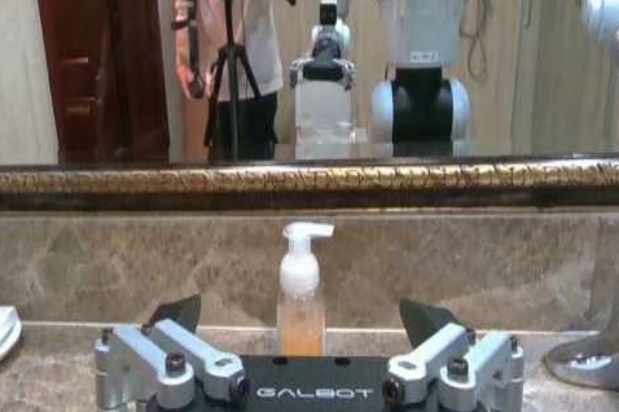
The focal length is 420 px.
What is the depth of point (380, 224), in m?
0.52
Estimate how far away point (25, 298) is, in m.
0.59
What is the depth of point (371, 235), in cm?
52.8
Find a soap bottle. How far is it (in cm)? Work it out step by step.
Location: (302, 323)
Edges: (280, 288), (320, 291)
Span in the image = √((320 - 280)² + (291 - 288)²) = 40 px
Physical span ≈ 4.1 cm
Depth = focal length · physical span / span in the image = 420 · 4.1 / 40 = 43.0 cm
